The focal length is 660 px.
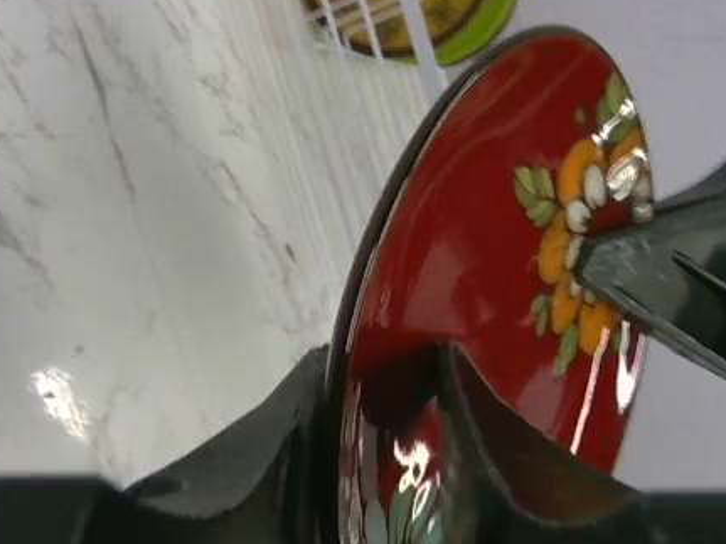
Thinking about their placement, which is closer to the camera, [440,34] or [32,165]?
[32,165]

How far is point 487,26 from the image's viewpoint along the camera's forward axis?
1.706ft

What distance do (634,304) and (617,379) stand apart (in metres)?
0.028

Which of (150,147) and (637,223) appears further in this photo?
(150,147)

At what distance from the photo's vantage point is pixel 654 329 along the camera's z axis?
0.211 m

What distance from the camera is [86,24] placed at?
31.5cm

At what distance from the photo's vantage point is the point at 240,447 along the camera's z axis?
0.088m

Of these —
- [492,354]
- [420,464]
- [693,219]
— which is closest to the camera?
[420,464]

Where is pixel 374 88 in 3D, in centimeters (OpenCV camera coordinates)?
(1.1, -16.1, 58.2)

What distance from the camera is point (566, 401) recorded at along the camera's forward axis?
0.201 metres

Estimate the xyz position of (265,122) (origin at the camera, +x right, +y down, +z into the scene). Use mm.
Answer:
(-62, -95, 423)

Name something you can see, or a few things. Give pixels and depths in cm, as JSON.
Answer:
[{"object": "dark red flowered plate", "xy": [499, 224], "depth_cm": 16.2}]

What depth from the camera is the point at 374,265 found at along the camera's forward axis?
0.372ft

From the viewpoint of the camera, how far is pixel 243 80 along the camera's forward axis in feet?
1.357

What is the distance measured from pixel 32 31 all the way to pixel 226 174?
0.121m

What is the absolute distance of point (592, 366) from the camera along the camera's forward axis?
209 mm

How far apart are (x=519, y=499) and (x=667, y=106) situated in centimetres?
76.5

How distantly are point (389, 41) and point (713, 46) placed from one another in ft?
1.367
